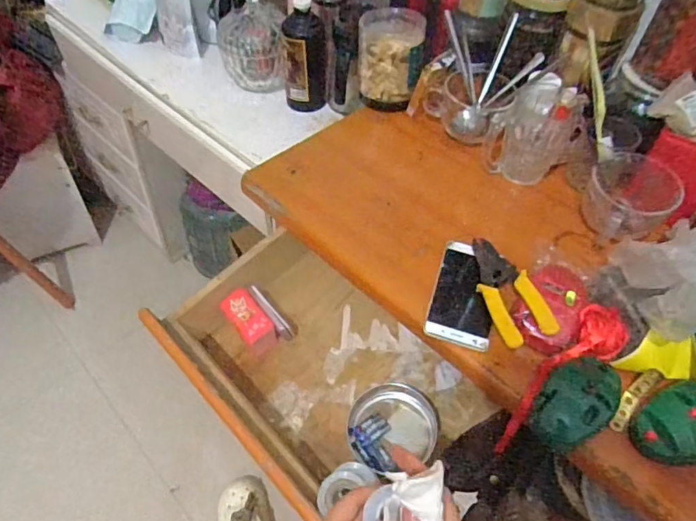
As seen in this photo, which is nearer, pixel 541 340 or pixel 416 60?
pixel 541 340

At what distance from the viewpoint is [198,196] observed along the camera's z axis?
1.336 m

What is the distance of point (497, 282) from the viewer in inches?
23.82

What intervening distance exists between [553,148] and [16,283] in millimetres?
1466

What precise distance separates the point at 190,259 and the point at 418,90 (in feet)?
3.271

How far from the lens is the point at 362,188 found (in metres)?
0.712

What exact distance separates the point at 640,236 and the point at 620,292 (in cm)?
11.1

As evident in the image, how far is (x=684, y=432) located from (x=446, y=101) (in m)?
0.510

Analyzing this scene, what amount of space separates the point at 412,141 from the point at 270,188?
0.751 feet

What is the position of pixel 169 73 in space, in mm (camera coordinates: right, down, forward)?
(-345, -361, 1001)

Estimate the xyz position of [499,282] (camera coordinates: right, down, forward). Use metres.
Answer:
(0.174, 0.025, 0.606)

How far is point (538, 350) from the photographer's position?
0.554 metres

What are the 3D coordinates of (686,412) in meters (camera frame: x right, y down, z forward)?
(0.312, 0.140, 0.493)

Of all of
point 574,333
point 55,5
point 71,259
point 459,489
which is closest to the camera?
point 574,333

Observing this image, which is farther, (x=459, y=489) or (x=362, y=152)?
(x=362, y=152)

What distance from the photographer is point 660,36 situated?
24.85 inches

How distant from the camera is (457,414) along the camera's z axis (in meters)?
0.691

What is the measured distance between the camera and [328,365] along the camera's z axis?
748 mm

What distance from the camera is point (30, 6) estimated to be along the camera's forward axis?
131.7 cm

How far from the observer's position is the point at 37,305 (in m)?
1.434

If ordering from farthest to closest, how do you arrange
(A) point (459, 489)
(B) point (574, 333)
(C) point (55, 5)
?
(C) point (55, 5) > (A) point (459, 489) > (B) point (574, 333)

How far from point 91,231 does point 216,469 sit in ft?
2.676

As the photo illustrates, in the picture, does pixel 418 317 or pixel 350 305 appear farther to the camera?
pixel 350 305
